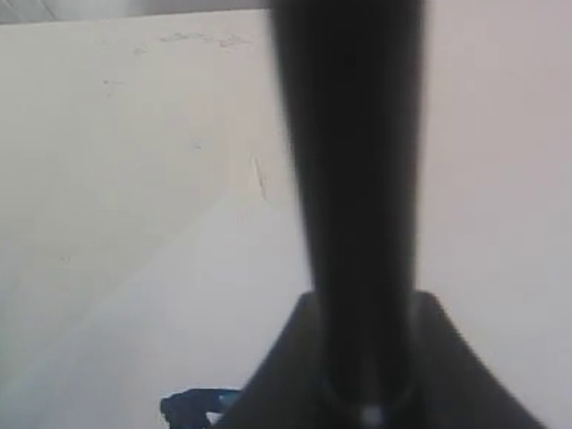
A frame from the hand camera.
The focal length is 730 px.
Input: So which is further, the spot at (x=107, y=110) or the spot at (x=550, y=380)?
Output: The spot at (x=107, y=110).
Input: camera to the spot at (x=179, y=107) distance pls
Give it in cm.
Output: 51.3 cm.
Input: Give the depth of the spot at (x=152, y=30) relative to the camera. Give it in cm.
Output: 57.7 cm.
